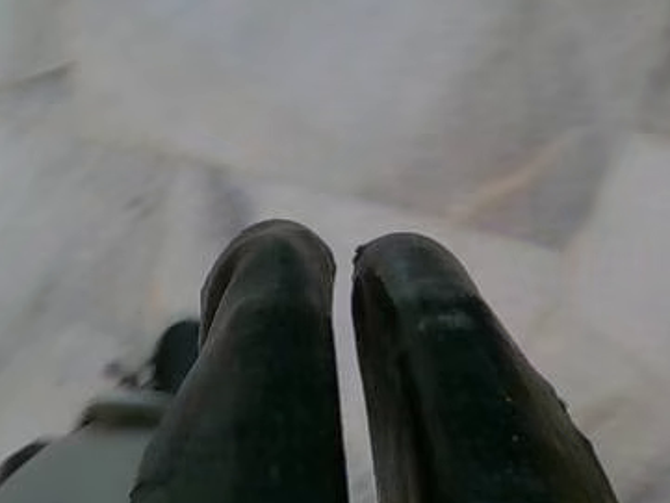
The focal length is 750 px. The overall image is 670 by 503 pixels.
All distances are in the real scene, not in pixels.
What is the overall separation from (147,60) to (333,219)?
0.209 m

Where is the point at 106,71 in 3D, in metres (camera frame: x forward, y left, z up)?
(0.626, 0.194, 0.153)

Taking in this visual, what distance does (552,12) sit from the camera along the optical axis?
680mm

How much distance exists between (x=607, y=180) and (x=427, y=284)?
0.648 metres

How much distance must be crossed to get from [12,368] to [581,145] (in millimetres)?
529

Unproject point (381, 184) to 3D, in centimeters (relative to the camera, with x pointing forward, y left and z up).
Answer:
(65.0, -4.0, 5.8)

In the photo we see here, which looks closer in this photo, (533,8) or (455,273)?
(455,273)

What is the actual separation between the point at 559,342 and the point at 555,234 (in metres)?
0.095

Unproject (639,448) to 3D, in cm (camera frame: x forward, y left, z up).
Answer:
(68.6, -27.3, -17.6)

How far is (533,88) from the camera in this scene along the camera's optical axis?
665 mm

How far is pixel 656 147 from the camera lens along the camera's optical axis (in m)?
0.694

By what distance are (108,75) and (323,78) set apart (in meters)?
0.184

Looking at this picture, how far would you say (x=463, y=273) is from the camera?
0.274ft

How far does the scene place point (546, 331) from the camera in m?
0.669

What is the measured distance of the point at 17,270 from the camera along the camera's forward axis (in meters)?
0.621

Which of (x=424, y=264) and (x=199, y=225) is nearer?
(x=424, y=264)

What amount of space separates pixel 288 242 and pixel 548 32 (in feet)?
2.133

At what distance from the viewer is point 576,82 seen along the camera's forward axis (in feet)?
2.212

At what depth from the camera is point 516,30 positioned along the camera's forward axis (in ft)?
2.187

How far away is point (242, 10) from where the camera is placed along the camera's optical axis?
0.636 m
